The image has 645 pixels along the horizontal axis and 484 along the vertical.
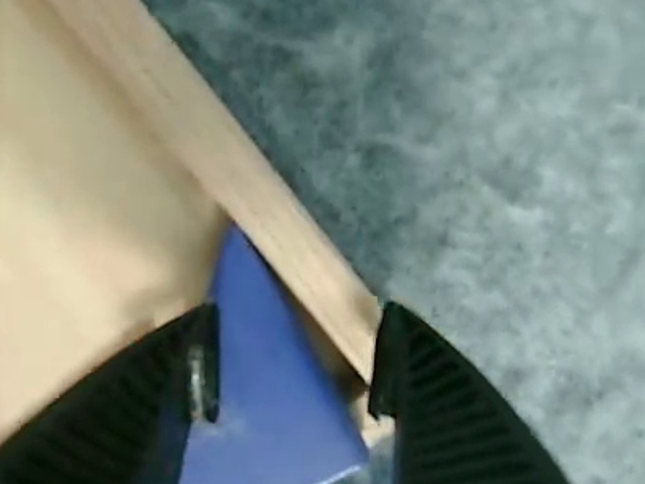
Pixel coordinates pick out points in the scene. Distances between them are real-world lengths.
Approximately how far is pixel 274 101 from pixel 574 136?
55mm

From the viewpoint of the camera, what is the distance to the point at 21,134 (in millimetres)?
118

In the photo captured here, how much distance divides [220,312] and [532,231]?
0.196 ft

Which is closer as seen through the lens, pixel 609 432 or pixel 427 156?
pixel 427 156

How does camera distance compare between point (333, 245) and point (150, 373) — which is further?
point (333, 245)

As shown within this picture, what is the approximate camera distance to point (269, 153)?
0.127 m

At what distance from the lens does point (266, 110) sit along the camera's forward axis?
4.89 inches

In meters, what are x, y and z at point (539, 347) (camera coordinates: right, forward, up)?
(0.042, 0.145, -0.020)

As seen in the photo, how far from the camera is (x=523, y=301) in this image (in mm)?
142

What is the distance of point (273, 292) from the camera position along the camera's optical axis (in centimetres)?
12.5

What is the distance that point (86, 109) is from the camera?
118 mm

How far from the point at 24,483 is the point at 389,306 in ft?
0.215

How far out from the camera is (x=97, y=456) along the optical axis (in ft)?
0.292

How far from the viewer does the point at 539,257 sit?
0.457ft

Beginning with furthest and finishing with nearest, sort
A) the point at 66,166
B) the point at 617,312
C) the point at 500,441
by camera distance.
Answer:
1. the point at 617,312
2. the point at 66,166
3. the point at 500,441

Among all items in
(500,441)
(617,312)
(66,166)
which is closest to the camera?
(500,441)

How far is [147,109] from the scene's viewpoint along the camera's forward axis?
0.114 m

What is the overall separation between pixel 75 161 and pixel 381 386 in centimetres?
6.4

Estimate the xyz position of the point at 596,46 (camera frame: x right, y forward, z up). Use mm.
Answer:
(48, 128, 34)

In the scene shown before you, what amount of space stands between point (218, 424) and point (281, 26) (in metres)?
0.071

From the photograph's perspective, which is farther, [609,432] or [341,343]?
[609,432]

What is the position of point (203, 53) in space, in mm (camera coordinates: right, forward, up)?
(-20, 120, 32)

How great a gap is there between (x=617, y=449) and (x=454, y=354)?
2.48 inches
